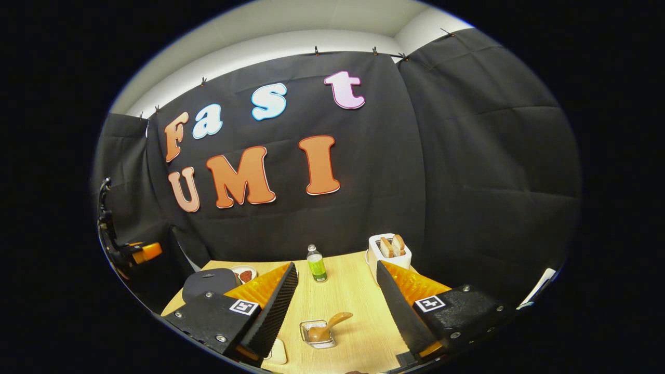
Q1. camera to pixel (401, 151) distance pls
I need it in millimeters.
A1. It's roughly 804 millimeters from the lens.

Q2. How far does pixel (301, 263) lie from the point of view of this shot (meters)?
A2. That's 0.784 meters.

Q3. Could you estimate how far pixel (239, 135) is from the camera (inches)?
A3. 27.8 inches.

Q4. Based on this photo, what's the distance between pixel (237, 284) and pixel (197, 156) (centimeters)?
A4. I'd say 79.8 centimeters.

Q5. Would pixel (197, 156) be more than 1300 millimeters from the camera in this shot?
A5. no

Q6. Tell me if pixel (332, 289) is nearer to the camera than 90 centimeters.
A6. yes

